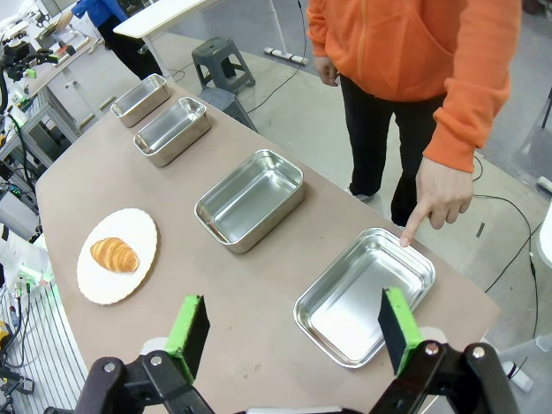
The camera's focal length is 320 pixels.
- the surface at (412, 274) depth from viewpoint: 1.4 feet
- the surface at (232, 35) minus the surface at (332, 92) depth: 2.8 feet
- depth at the surface at (365, 288): 1.5 feet
- estimated depth of the surface at (230, 45): 6.3 feet
